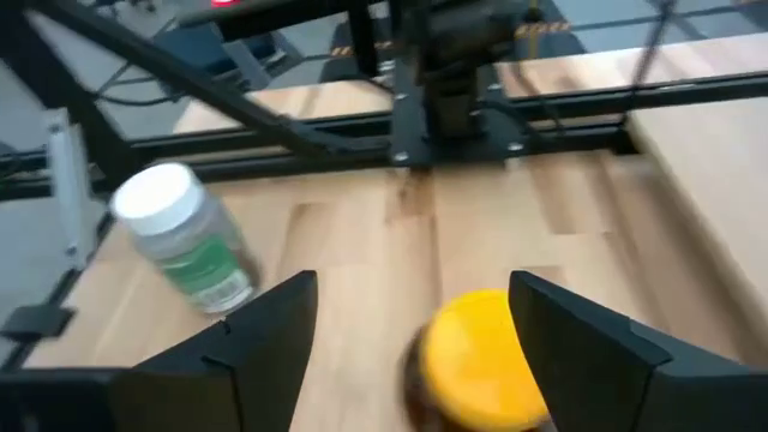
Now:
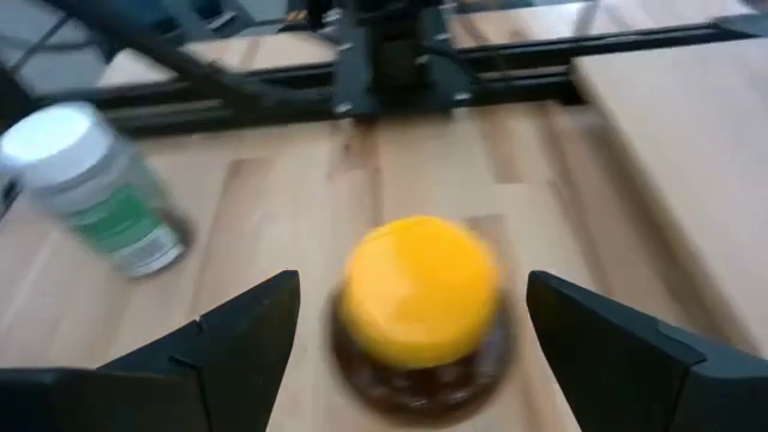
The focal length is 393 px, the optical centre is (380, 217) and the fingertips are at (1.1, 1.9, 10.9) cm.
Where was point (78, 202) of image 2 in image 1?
[171, 249]
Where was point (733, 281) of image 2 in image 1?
out of view
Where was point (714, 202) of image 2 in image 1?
out of view
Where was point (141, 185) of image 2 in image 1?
[224, 234]
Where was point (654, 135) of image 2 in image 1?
[716, 190]
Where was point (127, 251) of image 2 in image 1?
[207, 292]
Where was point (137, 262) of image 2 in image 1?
[214, 301]
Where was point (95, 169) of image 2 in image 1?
[189, 221]
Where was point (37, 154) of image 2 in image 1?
[144, 210]
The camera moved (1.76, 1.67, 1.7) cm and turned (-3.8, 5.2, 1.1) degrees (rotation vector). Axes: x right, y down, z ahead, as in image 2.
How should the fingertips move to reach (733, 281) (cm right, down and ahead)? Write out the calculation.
Same point in image 1: out of view, so can't triangulate
Estimated depth ≈ 20.5 cm
Right of the camera ≈ 18.7 cm
Down from the camera ≈ 3.4 cm
From the fingertips = (right, down, depth) − fingertips = (18.7, 3.4, 20.5) − (1.1, 1.9, 10.9) = (17.6, 1.5, 9.6) cm
Between the fingers? no
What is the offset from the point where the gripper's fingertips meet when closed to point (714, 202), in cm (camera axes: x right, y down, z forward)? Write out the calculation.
Same point in image 1: out of view, so can't triangulate
Estimated depth ≈ 23.5 cm
Right of the camera ≈ 20.3 cm
Down from the camera ≈ -0.9 cm
From the fingertips = (right, down, depth) − fingertips = (20.3, -0.9, 23.5) − (1.1, 1.9, 10.9) = (19.2, -2.8, 12.6) cm
Between the fingers? no
